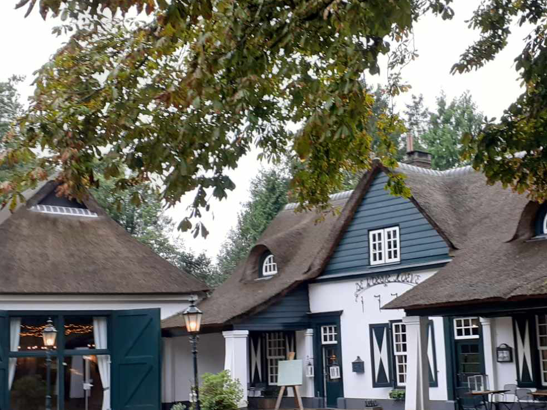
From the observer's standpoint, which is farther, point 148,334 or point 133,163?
point 148,334

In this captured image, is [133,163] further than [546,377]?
No

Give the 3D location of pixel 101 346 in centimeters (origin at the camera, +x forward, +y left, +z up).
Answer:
(2673, 518, -434)

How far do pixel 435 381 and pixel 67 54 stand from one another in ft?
47.3

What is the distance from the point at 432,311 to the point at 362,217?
689cm

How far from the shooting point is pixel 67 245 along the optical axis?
27.7 m

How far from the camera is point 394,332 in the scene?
23.0m

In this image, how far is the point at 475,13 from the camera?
11896mm

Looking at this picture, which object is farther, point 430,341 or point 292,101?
point 430,341

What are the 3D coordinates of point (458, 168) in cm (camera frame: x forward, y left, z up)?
(2578, -570, 115)

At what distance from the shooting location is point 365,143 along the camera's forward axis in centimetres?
1161

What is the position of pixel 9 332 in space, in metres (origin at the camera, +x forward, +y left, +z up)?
(24.99, 7.32, -3.59)

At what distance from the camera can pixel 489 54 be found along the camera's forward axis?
11.8 meters

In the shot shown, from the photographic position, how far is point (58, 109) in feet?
31.7

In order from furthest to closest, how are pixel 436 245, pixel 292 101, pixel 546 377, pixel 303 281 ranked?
pixel 303 281 → pixel 436 245 → pixel 546 377 → pixel 292 101

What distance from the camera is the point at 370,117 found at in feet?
33.8

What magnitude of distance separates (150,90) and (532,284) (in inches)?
361

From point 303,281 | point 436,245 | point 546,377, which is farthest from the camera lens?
point 303,281

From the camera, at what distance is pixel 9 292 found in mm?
24683

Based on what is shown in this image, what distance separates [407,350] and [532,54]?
34.3 ft

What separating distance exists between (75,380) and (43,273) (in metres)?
6.97

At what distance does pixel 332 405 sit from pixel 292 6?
18.3 m

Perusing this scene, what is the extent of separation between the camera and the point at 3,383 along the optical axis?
80.9ft
